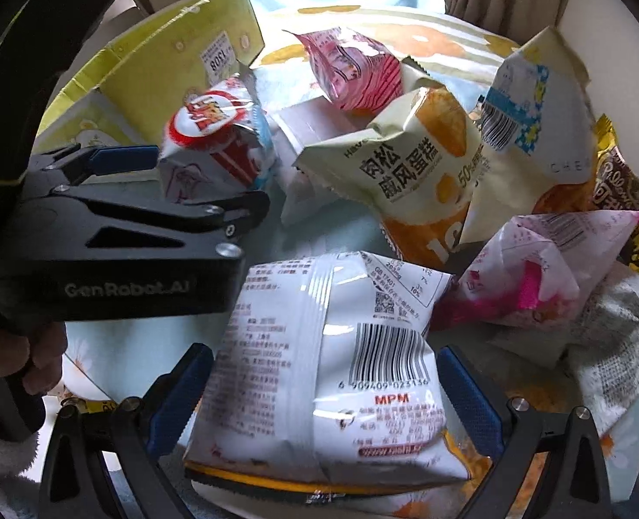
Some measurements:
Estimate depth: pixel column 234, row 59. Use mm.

210 mm

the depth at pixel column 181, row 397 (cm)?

7.5 cm

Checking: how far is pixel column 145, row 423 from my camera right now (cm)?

5.5 cm

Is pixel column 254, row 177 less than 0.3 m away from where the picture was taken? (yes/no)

yes

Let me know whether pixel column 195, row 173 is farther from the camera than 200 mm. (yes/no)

no

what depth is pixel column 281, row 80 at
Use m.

0.243 m

